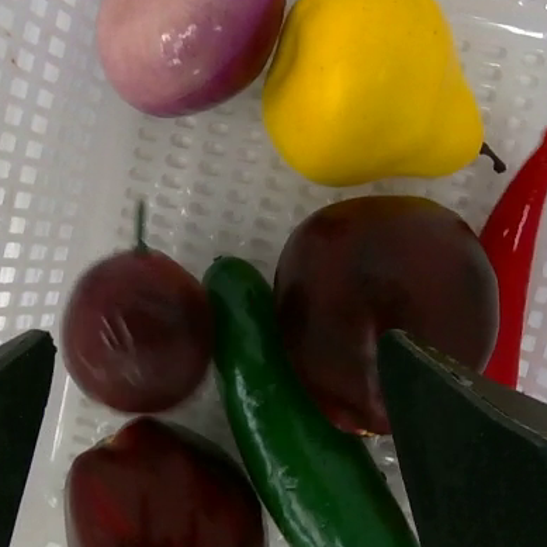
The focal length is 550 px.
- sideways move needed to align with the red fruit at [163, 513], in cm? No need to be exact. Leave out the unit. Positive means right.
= -2
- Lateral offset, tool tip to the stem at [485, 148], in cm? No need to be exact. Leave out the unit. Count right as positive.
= 11
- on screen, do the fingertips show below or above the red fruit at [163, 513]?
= Above
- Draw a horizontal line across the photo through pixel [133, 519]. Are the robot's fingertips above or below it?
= Above
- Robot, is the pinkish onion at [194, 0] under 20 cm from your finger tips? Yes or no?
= Yes
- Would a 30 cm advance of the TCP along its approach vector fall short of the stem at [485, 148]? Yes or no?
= No
